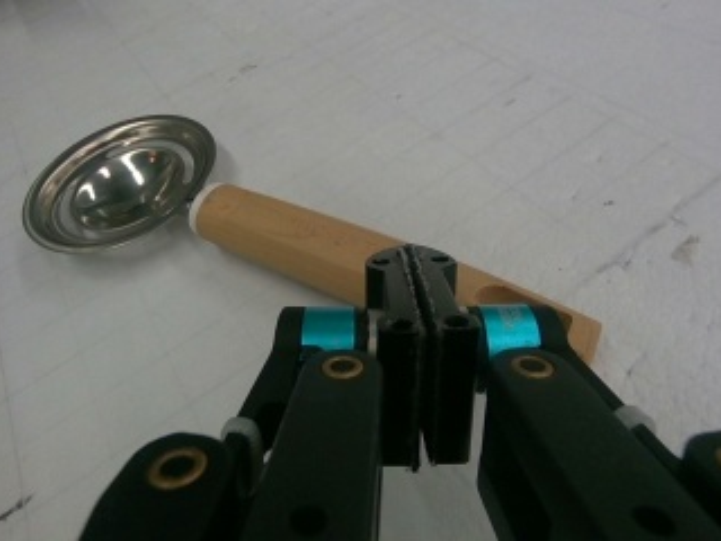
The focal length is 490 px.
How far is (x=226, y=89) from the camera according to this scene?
228 mm

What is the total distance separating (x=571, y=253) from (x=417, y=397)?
85 millimetres

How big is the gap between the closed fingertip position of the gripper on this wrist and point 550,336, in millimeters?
44

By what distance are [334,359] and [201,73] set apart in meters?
0.220

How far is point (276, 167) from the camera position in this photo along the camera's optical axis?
0.187 meters

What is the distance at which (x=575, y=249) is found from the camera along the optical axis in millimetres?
140

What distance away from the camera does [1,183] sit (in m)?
0.217

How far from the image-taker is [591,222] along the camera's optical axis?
5.68 inches

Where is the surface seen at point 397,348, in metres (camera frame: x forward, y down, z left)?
(0.073, 0.012, -0.006)

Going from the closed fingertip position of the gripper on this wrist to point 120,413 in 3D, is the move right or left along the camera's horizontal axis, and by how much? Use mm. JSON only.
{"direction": "left", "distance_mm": 75}

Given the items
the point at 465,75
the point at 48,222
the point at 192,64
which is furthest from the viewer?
the point at 192,64

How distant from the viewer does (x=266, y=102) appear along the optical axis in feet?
0.704

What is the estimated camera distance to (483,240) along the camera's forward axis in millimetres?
148

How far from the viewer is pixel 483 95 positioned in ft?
0.620

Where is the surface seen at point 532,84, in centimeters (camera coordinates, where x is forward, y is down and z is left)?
(18.7, -7.1, -6.6)

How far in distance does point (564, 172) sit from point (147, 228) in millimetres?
141

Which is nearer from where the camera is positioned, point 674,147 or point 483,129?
point 674,147

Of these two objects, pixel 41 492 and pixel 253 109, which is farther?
pixel 253 109

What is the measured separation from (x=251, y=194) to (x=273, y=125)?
0.058m

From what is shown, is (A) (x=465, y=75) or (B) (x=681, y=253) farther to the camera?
(A) (x=465, y=75)

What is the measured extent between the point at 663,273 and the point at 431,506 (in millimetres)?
86

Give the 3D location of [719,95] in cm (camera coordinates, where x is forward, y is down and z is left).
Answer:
(16.5, -5.9, -12.1)

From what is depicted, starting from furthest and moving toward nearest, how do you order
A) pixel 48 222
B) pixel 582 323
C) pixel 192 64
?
pixel 192 64 > pixel 48 222 > pixel 582 323

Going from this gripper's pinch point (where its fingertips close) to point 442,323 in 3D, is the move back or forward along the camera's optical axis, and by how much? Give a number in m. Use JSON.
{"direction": "back", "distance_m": 0.040}

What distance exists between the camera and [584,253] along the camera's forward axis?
138mm

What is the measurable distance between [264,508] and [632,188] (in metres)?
0.145

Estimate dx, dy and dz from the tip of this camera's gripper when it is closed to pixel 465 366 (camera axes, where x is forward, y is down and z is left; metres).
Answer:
(-0.039, 0.008, -0.008)
